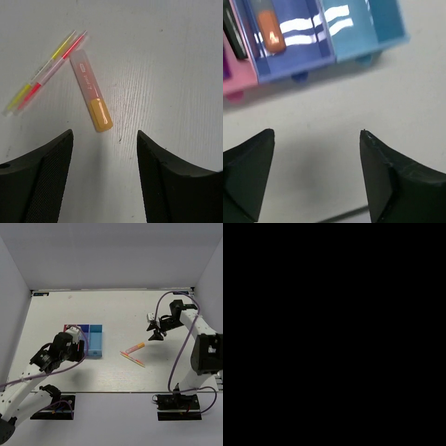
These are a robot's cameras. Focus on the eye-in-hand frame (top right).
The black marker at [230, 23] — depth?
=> 23.3 centimeters.
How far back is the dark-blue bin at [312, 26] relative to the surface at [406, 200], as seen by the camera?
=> 19.2 centimeters.
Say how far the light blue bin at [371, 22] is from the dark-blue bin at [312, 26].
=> 7.5 centimeters.
